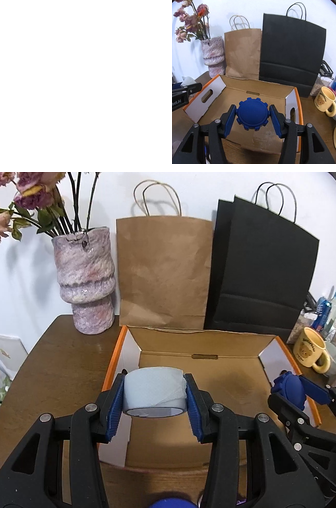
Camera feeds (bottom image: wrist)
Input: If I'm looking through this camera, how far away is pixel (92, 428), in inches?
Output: 2.3
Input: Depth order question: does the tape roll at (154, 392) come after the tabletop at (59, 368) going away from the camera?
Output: no
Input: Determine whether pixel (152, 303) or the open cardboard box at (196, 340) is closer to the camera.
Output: open cardboard box at (196, 340)
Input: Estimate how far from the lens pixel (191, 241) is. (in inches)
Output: 10.5
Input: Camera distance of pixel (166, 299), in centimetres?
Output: 33.3
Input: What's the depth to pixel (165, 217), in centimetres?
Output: 24.1
